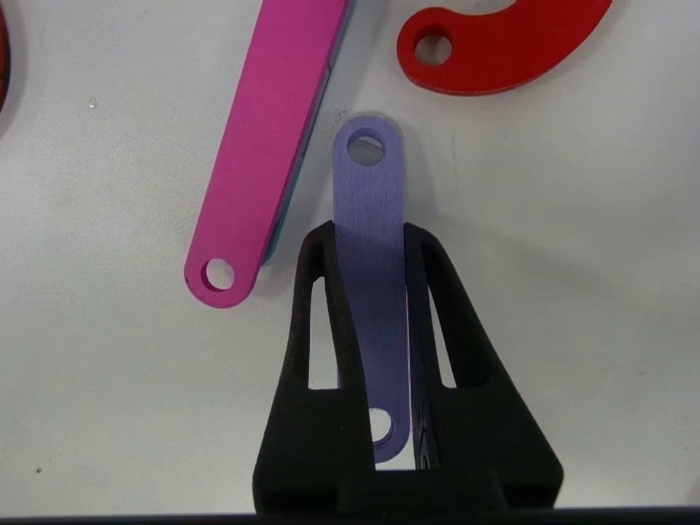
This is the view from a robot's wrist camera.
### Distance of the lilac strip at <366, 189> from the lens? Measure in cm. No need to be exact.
12 cm

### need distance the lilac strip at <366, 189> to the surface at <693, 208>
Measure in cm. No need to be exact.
9 cm

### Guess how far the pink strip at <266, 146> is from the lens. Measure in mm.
123 mm

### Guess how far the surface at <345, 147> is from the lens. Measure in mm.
124 mm

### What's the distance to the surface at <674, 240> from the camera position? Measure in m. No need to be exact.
0.13 m

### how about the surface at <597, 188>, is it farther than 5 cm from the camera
yes

